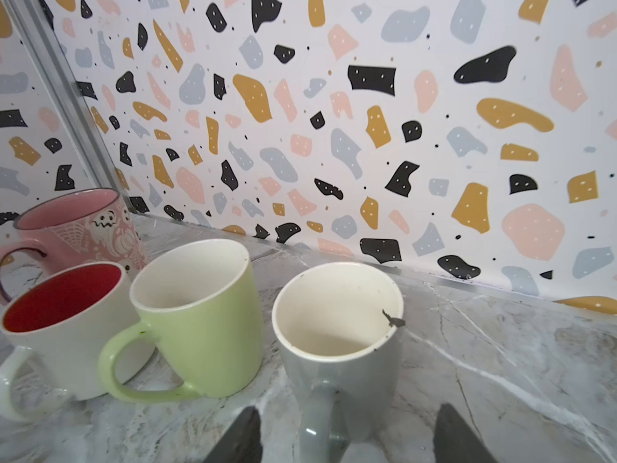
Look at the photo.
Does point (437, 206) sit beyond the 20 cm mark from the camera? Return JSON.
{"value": true}
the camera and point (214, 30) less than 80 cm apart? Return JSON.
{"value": true}
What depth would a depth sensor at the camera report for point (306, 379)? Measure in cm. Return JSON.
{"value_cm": 17.1}
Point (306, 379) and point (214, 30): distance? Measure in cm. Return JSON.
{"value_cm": 38.9}
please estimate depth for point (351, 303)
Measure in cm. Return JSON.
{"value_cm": 22.1}
